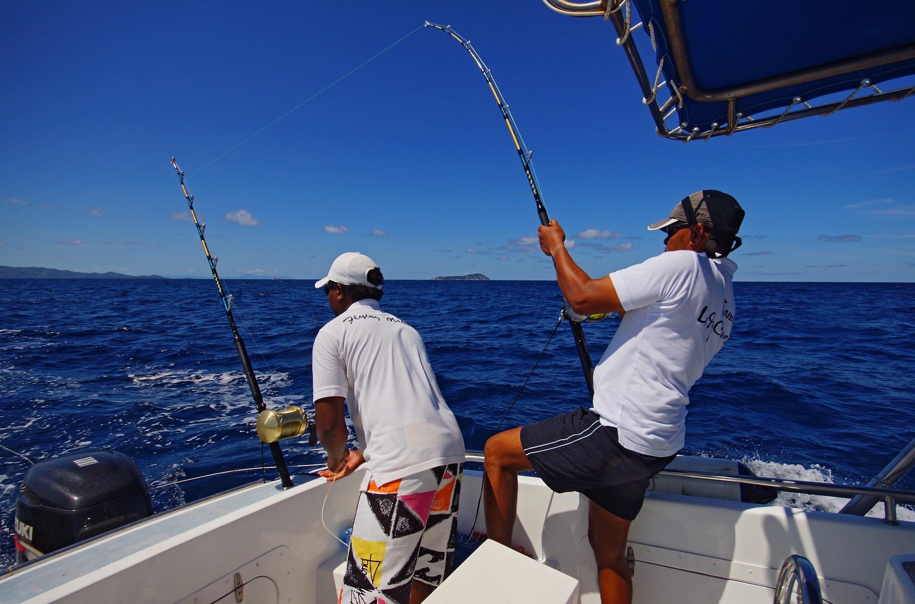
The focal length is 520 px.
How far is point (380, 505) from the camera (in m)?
1.416
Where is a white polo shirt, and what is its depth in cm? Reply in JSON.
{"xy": [662, 347], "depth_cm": 139.8}
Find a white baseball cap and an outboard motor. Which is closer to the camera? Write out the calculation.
White baseball cap: pixel (350, 270), depth ≈ 162.5 cm
Outboard motor: pixel (78, 500), depth ≈ 198.3 cm
Compare the depths: 162.5 < 198.3
Closer: white baseball cap
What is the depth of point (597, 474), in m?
1.473
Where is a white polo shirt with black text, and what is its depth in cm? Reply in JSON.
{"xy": [385, 392], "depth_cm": 146.6}
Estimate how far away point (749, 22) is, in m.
1.269
